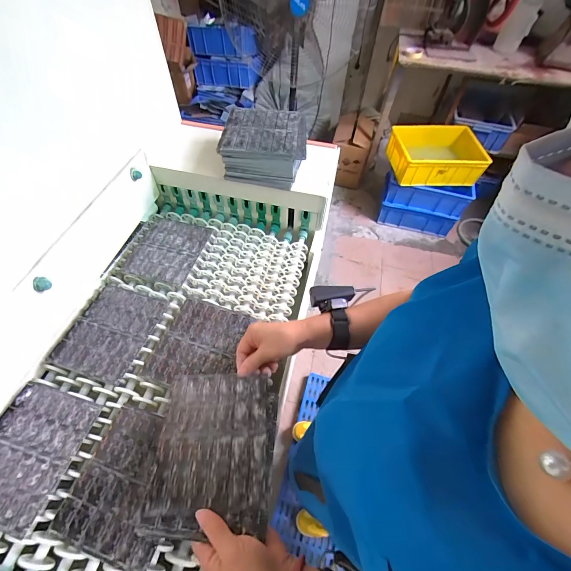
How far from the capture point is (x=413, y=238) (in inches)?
79.92

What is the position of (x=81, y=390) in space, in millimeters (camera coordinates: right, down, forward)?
(-342, 176, 504)

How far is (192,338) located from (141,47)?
2.008ft

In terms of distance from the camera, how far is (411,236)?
6.667ft

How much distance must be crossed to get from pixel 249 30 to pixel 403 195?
4.669 ft

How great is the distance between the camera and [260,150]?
0.583 m

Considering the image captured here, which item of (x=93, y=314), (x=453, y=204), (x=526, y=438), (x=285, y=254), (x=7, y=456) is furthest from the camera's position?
(x=453, y=204)

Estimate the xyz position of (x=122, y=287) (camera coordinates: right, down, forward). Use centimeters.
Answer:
(-33.2, 0.4, 61.2)

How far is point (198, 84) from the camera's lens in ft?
7.659

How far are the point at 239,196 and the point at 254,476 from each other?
1.830ft

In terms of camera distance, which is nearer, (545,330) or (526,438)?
(545,330)

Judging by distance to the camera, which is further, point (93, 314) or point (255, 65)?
point (255, 65)

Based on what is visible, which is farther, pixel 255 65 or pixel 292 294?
pixel 255 65

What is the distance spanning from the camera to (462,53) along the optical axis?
1492 millimetres

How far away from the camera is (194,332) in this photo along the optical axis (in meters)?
0.552

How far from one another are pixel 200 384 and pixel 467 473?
36.1cm

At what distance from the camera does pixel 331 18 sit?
132.4 cm

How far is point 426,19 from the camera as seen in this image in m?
1.692

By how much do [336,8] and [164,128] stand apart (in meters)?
1.056

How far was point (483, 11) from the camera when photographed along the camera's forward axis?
1418mm

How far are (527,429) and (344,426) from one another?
6.08 inches

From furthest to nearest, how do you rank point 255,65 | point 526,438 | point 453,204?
point 255,65 > point 453,204 > point 526,438

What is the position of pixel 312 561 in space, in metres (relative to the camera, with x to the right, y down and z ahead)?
(0.095, 0.984, 1.069)
